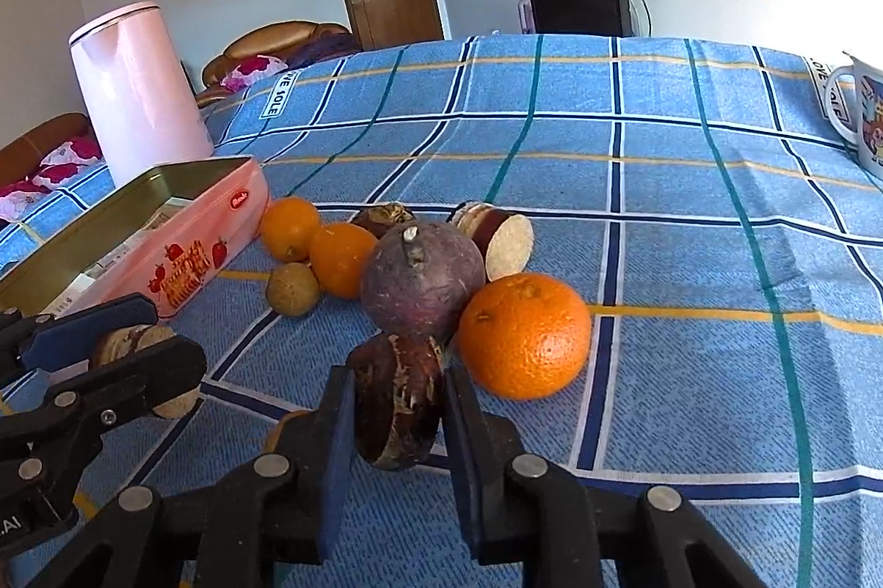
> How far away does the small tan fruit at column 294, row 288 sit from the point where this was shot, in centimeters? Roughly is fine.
21 centimeters.
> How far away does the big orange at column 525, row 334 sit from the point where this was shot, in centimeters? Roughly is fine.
14 centimeters.
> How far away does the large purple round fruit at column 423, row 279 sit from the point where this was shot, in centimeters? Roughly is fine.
16 centimeters.
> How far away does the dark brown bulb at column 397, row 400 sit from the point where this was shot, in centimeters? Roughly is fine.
11 centimeters.
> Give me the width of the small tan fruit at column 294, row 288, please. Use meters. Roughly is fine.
0.03 meters.
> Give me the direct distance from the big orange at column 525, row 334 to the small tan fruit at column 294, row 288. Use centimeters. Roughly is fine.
11 centimeters.
